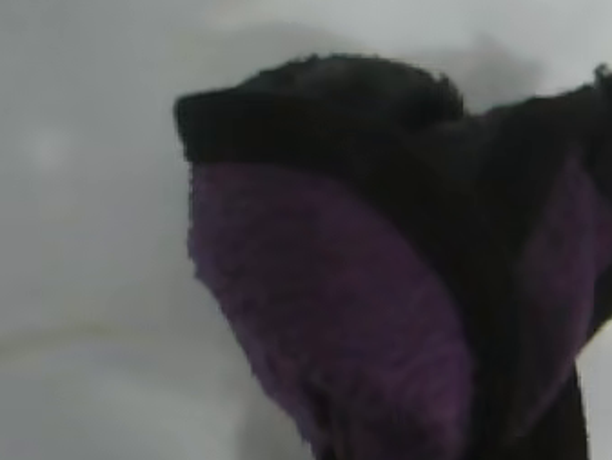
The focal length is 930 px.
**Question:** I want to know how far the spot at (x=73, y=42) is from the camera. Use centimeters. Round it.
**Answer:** About 18 centimeters.

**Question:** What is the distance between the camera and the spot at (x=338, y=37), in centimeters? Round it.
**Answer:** About 17 centimeters.

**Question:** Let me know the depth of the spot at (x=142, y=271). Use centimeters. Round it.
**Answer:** About 18 centimeters.

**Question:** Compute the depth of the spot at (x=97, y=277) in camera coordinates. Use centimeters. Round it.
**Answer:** About 18 centimeters.

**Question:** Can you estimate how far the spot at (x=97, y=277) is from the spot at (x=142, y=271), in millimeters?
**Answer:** About 9 millimeters.

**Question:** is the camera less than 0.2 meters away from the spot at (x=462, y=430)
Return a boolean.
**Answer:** True

